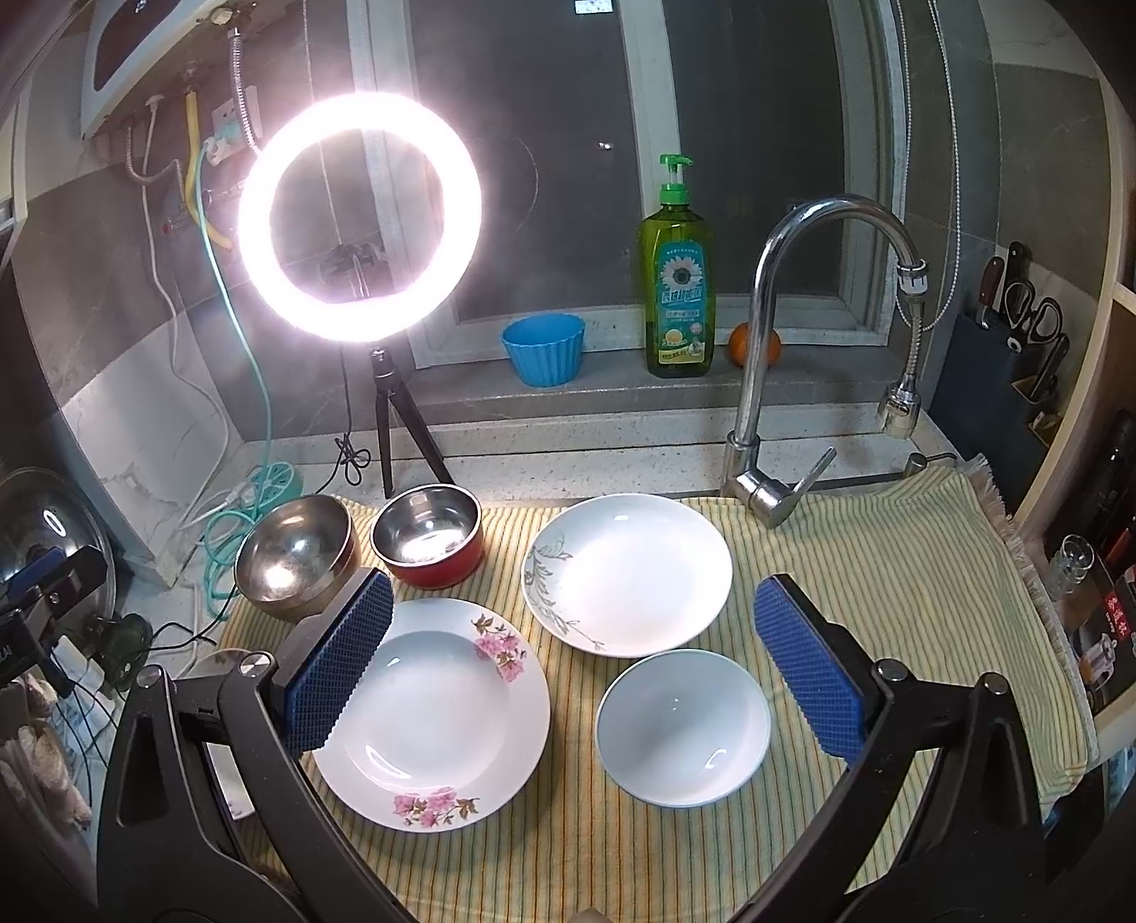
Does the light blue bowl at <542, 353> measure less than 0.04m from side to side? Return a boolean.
false

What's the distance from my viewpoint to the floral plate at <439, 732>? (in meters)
0.274

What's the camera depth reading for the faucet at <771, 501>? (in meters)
0.385

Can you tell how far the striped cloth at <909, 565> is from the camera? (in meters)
0.327

